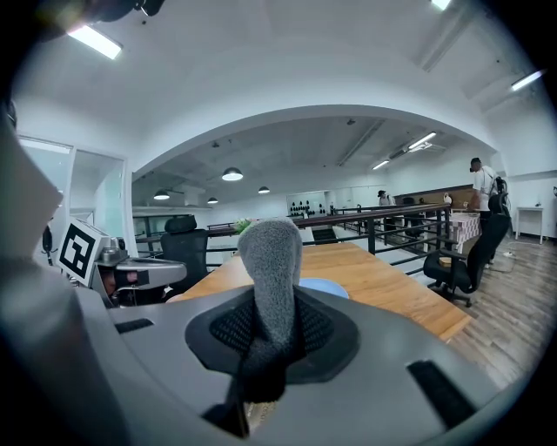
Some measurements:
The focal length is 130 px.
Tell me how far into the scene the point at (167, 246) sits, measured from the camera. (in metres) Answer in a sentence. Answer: From the lens, the point at (167, 246) is about 1.112 m away.
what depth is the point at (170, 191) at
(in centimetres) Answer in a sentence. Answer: The camera is separated from the point at (170, 191) by 401.0 cm.
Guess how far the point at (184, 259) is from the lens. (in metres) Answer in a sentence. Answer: The range from the camera to the point at (184, 259) is 1.143 m.
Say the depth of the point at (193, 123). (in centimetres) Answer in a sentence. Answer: The depth of the point at (193, 123) is 134.3 cm.
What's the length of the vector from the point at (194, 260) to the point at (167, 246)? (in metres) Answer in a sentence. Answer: Measured point to point, the point at (194, 260) and the point at (167, 246) are 0.337 m apart.
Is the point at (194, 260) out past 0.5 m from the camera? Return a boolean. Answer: true
